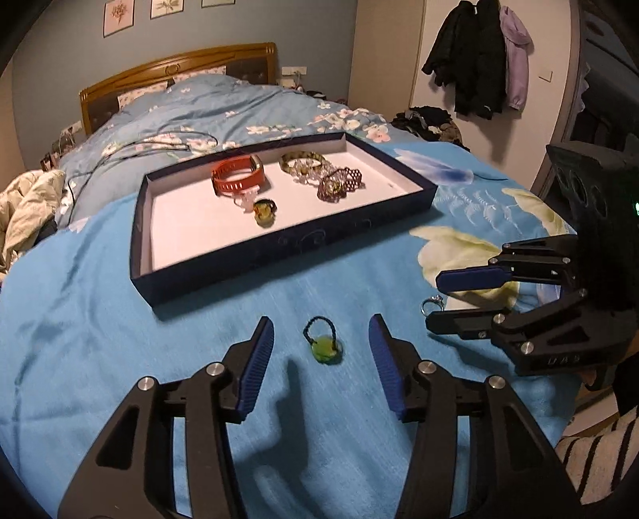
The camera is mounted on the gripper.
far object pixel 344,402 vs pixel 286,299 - Pixel 286,299
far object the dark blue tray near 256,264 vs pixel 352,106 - Pixel 352,106
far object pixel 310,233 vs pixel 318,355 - Pixel 310,233
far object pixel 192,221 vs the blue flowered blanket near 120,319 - Pixel 192,221
